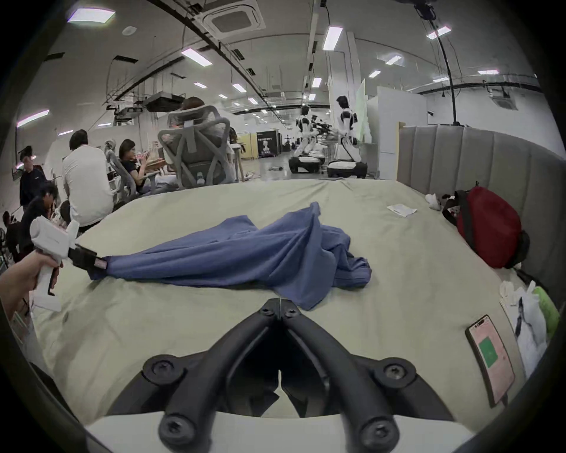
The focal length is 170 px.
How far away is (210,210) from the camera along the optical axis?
0.592 metres

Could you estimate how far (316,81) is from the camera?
4892 millimetres

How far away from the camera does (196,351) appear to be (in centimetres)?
15.6

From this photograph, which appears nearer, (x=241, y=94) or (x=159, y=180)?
(x=159, y=180)

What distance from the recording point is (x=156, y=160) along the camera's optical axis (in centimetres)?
177.8

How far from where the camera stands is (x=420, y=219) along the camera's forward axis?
1.374 feet

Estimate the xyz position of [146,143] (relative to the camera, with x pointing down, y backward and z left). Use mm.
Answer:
(-3560, -5006, 5856)

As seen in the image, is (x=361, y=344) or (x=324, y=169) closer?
(x=361, y=344)

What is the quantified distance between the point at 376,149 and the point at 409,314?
10.491 ft

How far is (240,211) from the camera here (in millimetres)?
554

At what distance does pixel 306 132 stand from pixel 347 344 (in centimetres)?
367.5

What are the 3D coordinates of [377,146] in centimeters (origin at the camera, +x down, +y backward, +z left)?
(-143.2, -247.8, -169.7)

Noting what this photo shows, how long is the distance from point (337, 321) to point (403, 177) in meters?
0.952

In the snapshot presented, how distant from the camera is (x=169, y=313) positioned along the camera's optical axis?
0.205 meters

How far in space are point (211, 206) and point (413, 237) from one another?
69.3 centimetres

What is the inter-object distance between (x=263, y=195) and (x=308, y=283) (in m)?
0.520

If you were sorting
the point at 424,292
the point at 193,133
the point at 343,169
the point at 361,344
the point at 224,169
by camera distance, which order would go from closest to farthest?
1. the point at 361,344
2. the point at 424,292
3. the point at 193,133
4. the point at 224,169
5. the point at 343,169

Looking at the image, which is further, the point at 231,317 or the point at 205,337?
the point at 231,317

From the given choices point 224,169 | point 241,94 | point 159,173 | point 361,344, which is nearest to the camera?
point 361,344

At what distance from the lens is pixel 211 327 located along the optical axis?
0.192 meters

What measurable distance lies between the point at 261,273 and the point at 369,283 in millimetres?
180

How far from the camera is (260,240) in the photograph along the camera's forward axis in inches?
10.81

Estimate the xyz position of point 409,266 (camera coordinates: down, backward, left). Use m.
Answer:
(0.078, -0.266, -0.250)
